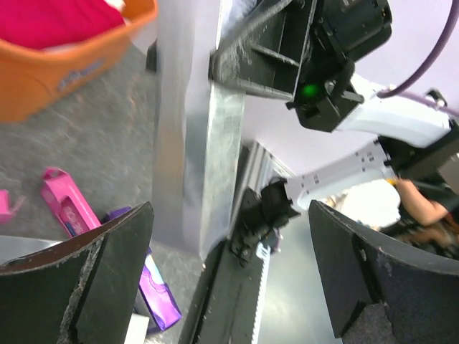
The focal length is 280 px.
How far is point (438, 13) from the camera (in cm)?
58.7
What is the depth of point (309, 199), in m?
0.557
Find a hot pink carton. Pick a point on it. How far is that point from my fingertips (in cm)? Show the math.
Where the fingertips would meet: at (230, 208), depth: about 14.9 cm
Hot pink carton: at (66, 201), depth: about 39.6 cm
Forward = object depth - fingertip depth = 39.6 - 14.9 = 24.7 cm
Right of the fingertips: about -23.6 cm
Down from the fingertips: about 2.1 cm
Distance = sqrt(forward^2 + right^2 + down^2) = sqrt(24.7^2 + (-23.6)^2 + 2.1^2) = 34.2 cm
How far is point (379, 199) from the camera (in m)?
0.941
